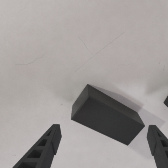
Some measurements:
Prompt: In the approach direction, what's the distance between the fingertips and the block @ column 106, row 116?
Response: 0.7 in

